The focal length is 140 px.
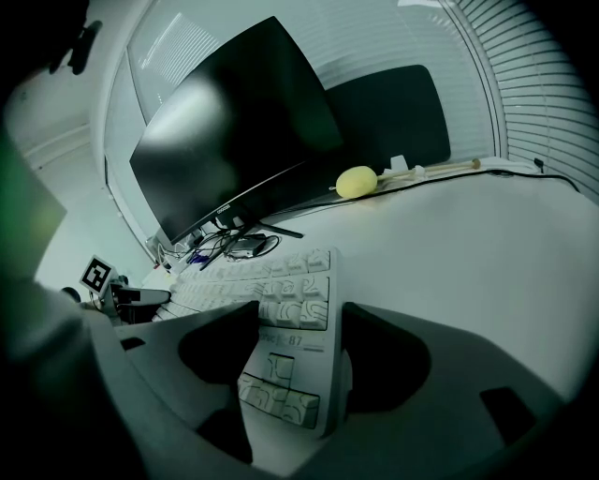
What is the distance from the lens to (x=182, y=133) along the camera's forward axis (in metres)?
0.24

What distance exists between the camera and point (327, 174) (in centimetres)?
35.6

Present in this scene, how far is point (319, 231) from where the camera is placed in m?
0.27

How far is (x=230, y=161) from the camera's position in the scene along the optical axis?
0.27 meters

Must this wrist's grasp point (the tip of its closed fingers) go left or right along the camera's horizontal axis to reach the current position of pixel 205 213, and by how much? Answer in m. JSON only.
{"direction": "left", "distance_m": 0.248}

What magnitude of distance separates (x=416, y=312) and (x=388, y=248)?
0.282ft

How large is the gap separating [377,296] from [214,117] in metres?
0.42

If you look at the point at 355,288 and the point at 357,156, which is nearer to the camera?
the point at 355,288

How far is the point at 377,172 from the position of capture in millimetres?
314

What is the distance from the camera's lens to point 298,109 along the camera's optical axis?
0.698ft

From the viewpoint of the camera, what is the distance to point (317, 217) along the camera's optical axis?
1.021 ft

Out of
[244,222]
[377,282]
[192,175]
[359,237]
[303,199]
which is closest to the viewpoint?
[377,282]

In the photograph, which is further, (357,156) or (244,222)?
(244,222)

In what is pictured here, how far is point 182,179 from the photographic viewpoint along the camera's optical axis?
299mm

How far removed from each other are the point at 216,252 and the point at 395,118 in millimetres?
590

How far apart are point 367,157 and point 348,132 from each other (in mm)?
76

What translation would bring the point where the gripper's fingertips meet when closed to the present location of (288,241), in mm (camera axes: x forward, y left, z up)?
(178, 16, 40)

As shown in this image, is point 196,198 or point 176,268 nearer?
point 196,198

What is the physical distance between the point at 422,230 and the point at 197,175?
46.2 cm

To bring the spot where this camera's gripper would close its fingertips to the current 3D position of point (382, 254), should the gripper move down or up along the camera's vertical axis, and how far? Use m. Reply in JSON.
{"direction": "up", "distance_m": 0.029}

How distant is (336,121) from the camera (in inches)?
8.58

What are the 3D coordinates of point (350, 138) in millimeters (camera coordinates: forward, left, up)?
(288, -119, 230)

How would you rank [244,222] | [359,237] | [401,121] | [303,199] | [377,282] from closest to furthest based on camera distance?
[377,282], [359,237], [401,121], [303,199], [244,222]

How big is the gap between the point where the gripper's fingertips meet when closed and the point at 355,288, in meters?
0.08

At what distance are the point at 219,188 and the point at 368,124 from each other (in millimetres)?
381

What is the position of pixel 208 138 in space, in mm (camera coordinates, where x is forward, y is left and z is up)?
(248, 207, 218)

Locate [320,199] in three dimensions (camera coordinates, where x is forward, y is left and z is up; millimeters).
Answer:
(389, -57, 101)
